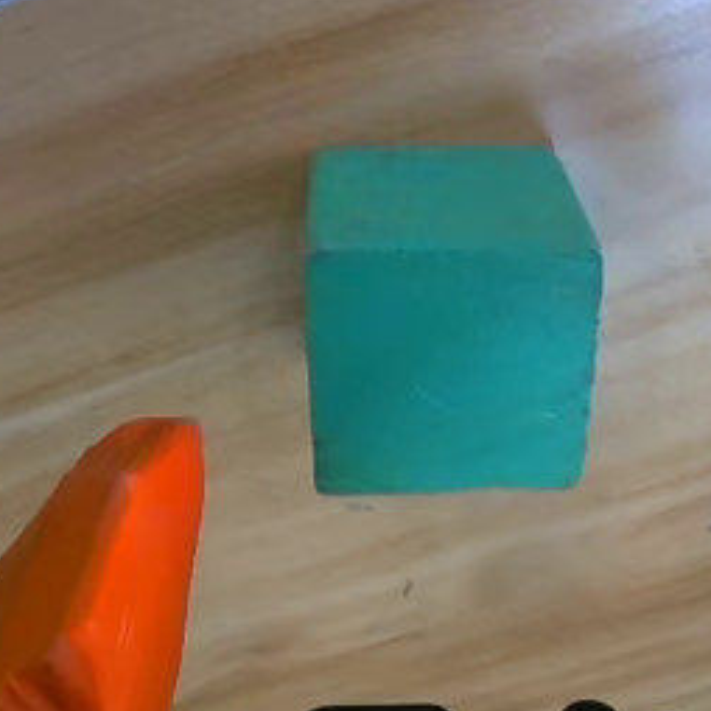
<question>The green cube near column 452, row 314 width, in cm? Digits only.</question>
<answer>4.0</answer>
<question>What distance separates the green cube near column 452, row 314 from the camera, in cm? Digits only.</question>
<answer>15.0</answer>
